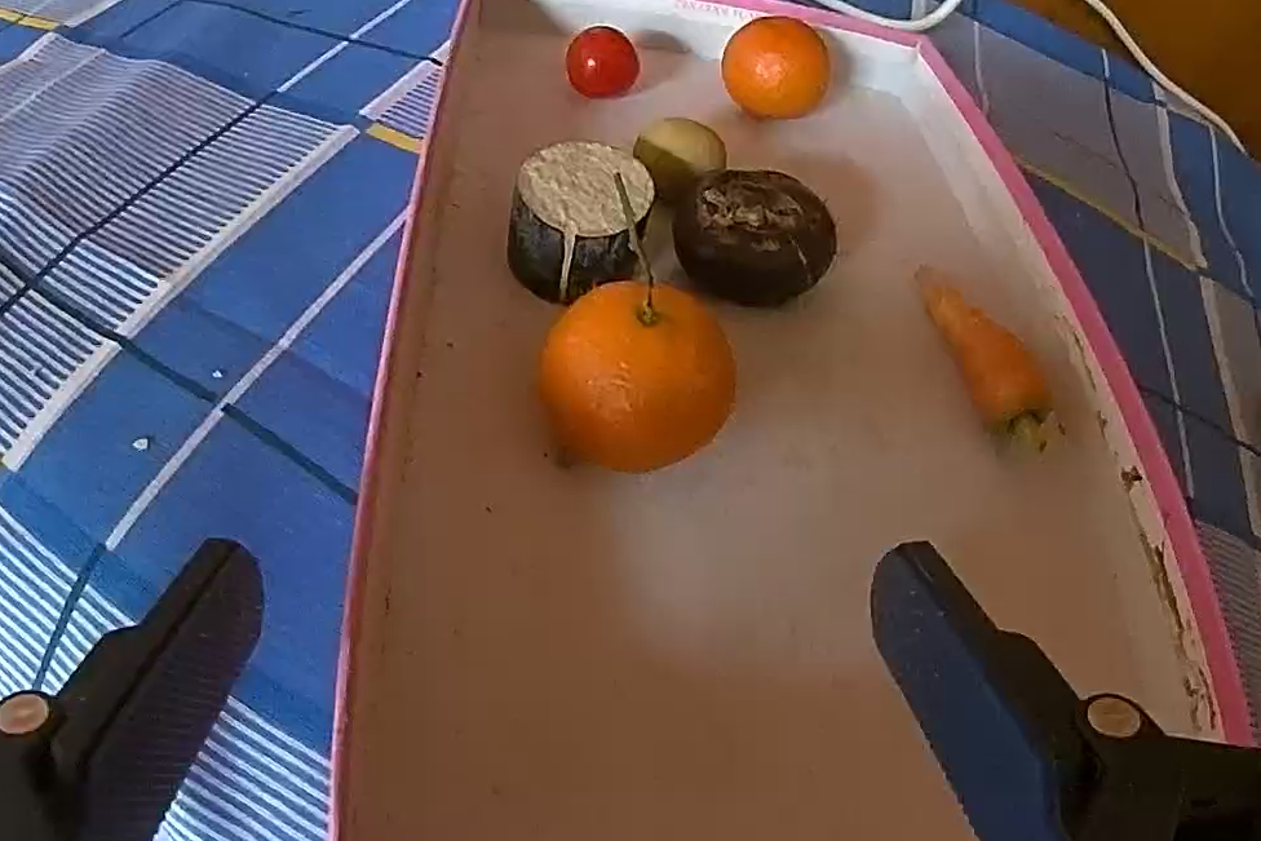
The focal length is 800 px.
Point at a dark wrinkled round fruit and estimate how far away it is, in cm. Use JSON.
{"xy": [753, 238], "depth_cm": 20.0}
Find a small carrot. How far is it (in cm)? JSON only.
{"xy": [1005, 384], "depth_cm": 18.7}
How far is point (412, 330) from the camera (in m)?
0.173
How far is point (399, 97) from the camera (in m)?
0.263
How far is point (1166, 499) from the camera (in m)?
0.155
